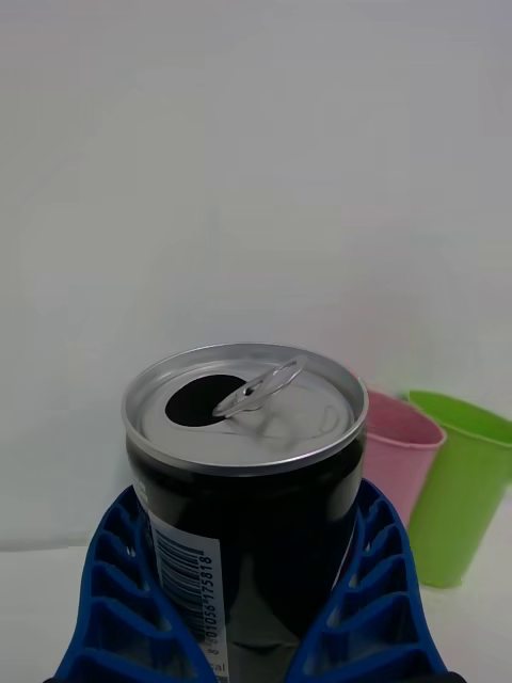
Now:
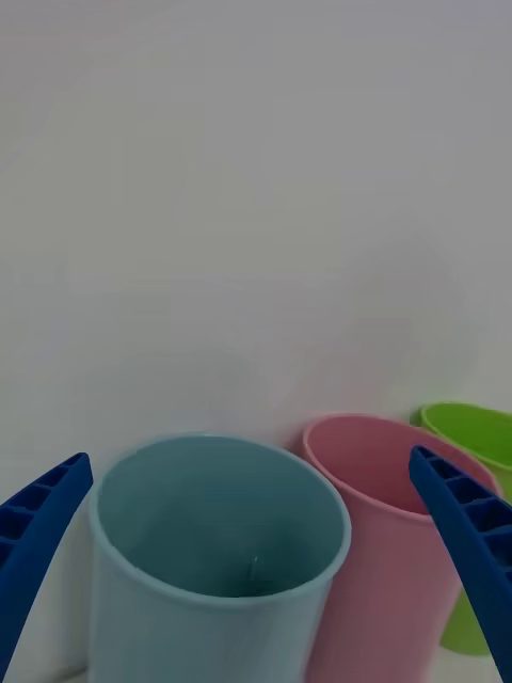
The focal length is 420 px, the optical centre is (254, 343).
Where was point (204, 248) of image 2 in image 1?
[249, 246]
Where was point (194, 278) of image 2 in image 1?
[240, 265]
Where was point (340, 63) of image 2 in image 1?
[356, 130]
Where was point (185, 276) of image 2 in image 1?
[234, 264]
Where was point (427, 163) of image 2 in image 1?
[419, 202]
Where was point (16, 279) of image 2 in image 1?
[131, 252]
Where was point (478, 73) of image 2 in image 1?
[464, 140]
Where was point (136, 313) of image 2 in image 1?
[199, 284]
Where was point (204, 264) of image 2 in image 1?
[248, 257]
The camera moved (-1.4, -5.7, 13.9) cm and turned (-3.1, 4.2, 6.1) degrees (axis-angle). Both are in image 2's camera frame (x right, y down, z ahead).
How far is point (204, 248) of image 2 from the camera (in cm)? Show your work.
In image 1: (249, 246)
Lens distortion: small
Corrected for the turn = (249, 246) rotated by (3.1, -4.2, -6.1) degrees = (206, 224)
Shift in y = 224 - 248 = -24 px
Pixels from centre = 224 - 343 = -119 px
Depth = (focal length * move down - pixels from centre * move ahead) / shift = (420 * (-5.7) - (-119) * 13.9) / (-24) = (-2394 - (-1654.1)) / (-24) = -739.9 / (-24) = 30.8 cm
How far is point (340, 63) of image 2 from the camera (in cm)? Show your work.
In image 1: (356, 130)
Lens distortion: small
Corrected for the turn = (356, 130) rotated by (3.1, -4.2, -6.1) degrees = (302, 95)
Shift in x = 302 - 340 = -38 px
Pixels from centre = 302 - 254 = 48 px
Depth = (focal length * move right - pixels from centre * move ahead) / shift = (420 * (-1.4) - 48 * 13.9) / (-38) = (-588 - 667.2) / (-38) = -1255.2 / (-38) = 33.0 cm
